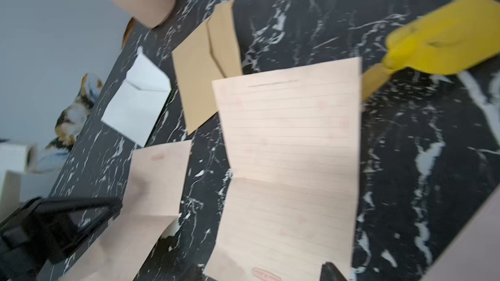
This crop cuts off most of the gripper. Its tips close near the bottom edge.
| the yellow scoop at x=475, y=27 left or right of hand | right |
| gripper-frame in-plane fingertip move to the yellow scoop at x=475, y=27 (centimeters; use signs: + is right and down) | 16, -10 |
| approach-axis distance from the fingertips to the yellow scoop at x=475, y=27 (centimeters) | 12 |
